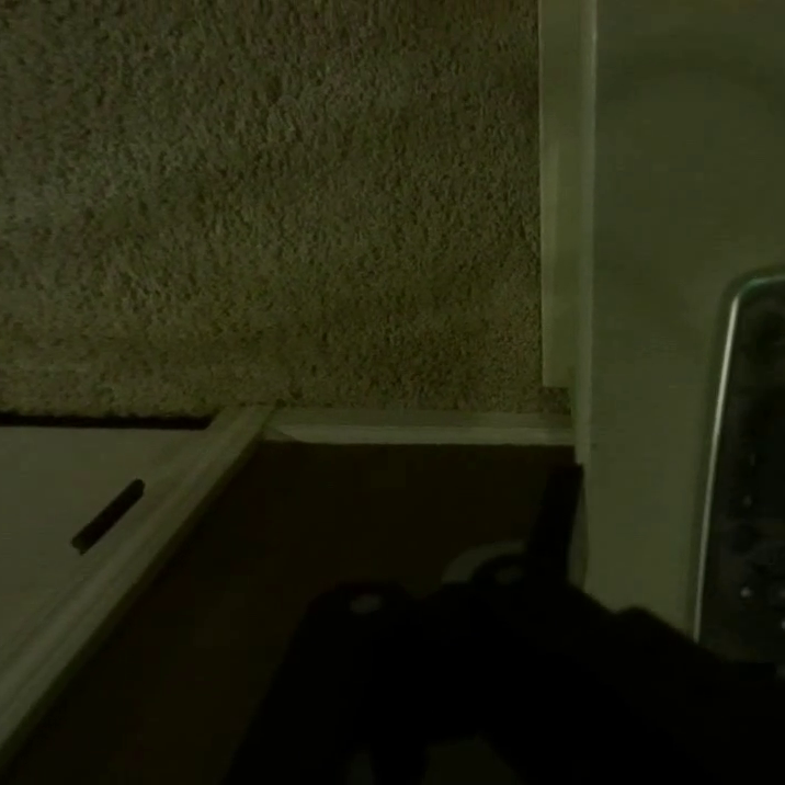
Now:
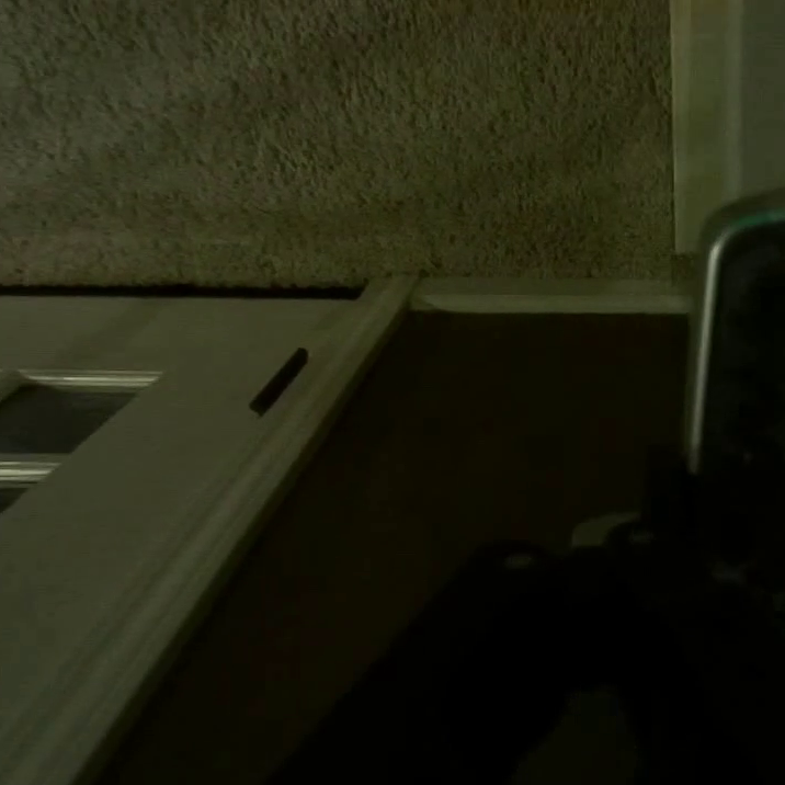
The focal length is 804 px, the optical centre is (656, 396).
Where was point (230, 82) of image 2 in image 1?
[84, 208]
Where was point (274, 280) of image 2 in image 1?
[112, 409]
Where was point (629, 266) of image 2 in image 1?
[496, 400]
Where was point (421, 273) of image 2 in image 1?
[278, 403]
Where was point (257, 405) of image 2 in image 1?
[79, 541]
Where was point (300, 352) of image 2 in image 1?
[136, 484]
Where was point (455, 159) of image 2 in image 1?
[321, 292]
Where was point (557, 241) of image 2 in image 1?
[423, 374]
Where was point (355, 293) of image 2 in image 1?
[203, 423]
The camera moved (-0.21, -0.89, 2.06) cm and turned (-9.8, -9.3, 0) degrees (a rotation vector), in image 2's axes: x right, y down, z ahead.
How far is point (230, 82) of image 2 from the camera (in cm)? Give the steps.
Match in image 1: (84, 208)
Lens distortion: small
With the camera's turn undone = (84, 208) rotated by (9.8, 9.3, 0) degrees = (238, 81)
Shift in x = 238 - 230 = 8 px, too small to triangulate
Depth by eye ≈ 86.7 cm
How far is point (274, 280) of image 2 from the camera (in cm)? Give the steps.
Match in image 1: (112, 409)
Lens distortion: small
With the camera's turn undone = (112, 409) rotated by (9.8, 9.3, 0) degrees = (280, 275)
Shift in x = 280 - 274 = 6 px, too small to triangulate
Depth by eye ≈ 97.6 cm
